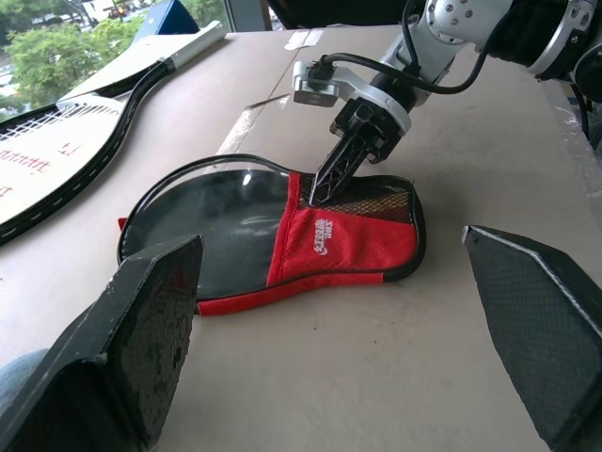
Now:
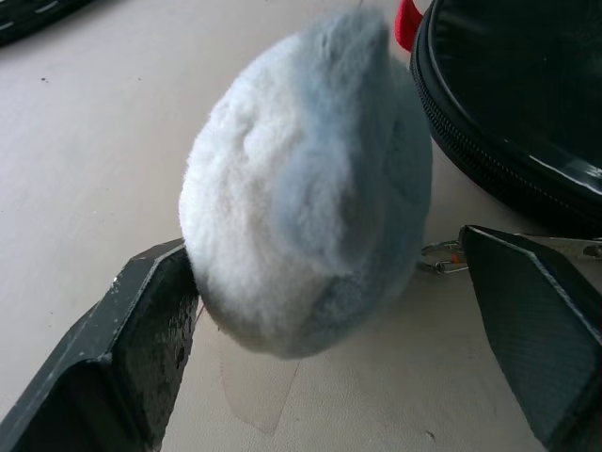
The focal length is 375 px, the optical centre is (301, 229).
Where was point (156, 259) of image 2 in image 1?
on the gripper
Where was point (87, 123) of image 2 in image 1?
[20, 307]
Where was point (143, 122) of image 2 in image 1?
[52, 305]
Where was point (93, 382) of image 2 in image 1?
on the gripper
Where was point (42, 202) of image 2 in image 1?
out of view
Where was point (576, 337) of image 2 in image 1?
on the gripper
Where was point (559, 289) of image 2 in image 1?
on the gripper
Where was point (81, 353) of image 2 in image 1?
on the gripper
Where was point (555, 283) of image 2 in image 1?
on the gripper
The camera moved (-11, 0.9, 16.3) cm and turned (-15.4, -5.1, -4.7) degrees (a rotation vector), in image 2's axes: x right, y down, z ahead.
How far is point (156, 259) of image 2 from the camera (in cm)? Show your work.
Match in image 1: it moves with the camera, so can't triangulate
Depth by eye ≈ 7.2 cm
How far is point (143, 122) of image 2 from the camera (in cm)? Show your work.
Match in image 1: (52, 305)
Lens distortion: small
With the camera's turn undone = (52, 305) rotated by (15.4, 5.1, 4.7) degrees = (99, 184)
Disparity in y = 184 − 122 = 62 px
Pixels from centre = 184 − 229 = -45 px
Depth = (focal length × move down − pixels from centre × move ahead) ÷ disparity = (375 × 0.9 − (-45) × 16.3) ÷ 62 = (337.5 − (-733.5)) ÷ 62 = 1071 ÷ 62 = 17.3 cm
